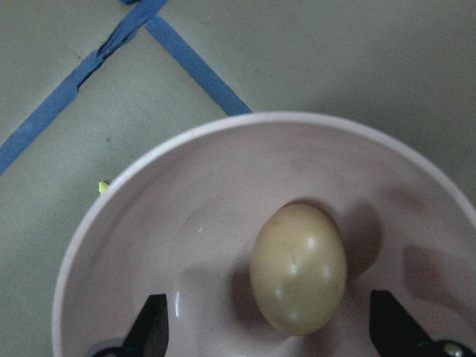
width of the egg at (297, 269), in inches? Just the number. 1.6
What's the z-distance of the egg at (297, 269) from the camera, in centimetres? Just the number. 14.1
